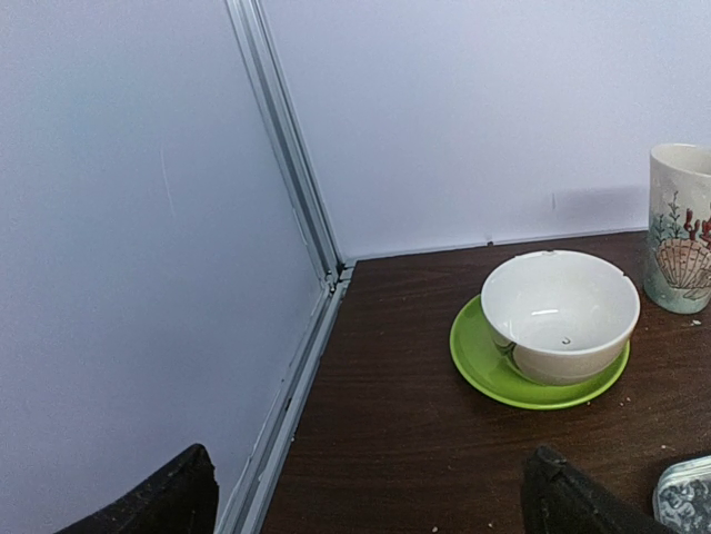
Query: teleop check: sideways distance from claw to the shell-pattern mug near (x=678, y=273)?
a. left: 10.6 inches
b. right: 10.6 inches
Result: b
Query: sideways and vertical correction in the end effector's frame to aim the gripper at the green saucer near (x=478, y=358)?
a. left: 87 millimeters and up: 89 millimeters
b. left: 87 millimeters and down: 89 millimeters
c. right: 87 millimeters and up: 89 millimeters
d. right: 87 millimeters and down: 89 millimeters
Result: d
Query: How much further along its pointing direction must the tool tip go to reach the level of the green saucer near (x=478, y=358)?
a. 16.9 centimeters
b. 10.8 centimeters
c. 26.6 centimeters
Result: a
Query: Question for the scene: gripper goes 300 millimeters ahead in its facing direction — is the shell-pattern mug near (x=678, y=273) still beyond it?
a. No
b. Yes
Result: a
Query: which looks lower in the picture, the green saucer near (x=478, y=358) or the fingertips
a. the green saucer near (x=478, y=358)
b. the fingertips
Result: b
